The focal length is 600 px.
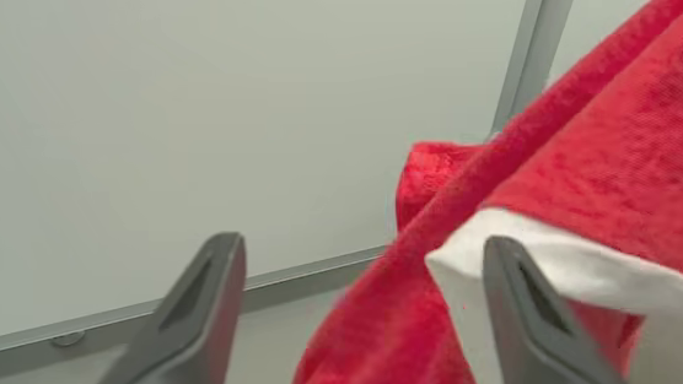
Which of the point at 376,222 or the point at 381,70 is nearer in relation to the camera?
the point at 381,70

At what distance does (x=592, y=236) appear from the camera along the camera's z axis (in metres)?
0.119

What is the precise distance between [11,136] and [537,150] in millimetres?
514

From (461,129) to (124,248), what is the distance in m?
0.445

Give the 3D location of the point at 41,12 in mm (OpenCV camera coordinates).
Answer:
(-242, -145, 485)

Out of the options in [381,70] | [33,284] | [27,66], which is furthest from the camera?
[381,70]

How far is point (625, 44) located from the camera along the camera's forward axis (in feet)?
0.427

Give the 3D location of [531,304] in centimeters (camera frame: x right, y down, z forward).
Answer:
(2.8, 1.6, 8.5)

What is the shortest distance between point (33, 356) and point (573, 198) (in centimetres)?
72.9

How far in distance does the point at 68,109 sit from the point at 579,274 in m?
0.516

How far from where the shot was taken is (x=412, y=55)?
2.272 feet

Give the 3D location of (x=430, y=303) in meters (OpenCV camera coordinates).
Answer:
(0.023, 0.028, 0.147)

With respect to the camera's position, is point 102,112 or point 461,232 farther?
point 102,112

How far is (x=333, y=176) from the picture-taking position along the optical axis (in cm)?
72.7

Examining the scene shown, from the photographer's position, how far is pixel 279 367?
722 millimetres

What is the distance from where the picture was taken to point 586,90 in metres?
0.132

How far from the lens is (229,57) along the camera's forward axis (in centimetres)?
58.5

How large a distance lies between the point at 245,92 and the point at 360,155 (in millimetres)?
178

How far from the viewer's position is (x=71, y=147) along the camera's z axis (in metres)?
0.552

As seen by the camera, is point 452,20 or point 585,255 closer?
point 585,255

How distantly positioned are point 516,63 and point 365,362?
701 mm

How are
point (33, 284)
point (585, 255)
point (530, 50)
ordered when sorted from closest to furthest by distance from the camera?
point (585, 255)
point (33, 284)
point (530, 50)

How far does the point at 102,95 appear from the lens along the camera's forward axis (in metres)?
0.543
